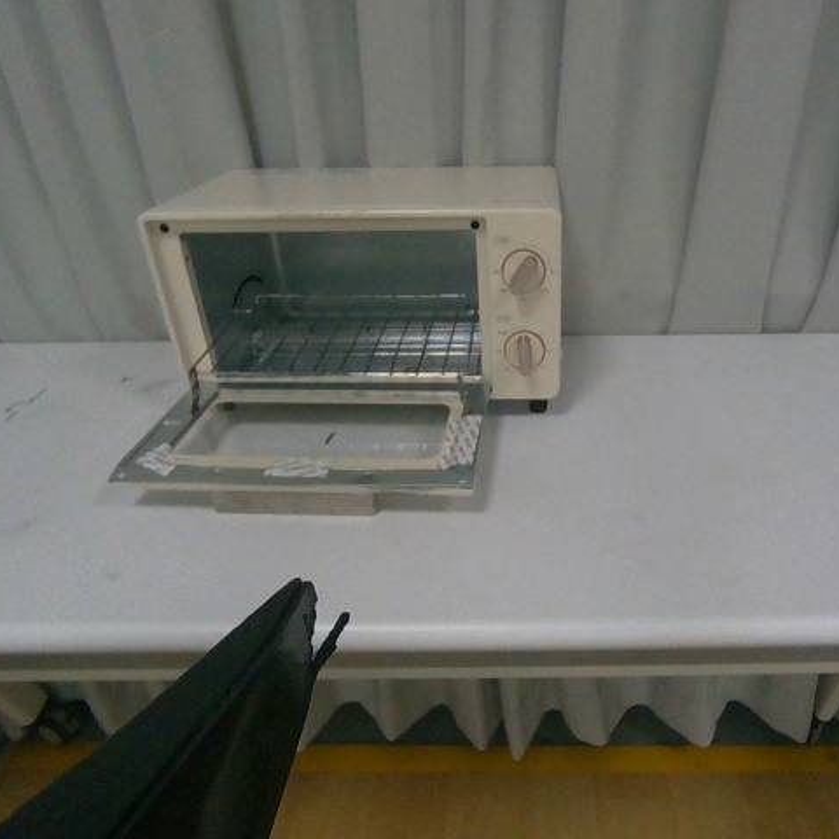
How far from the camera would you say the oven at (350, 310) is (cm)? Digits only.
77.1
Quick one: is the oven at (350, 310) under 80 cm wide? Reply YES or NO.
YES.
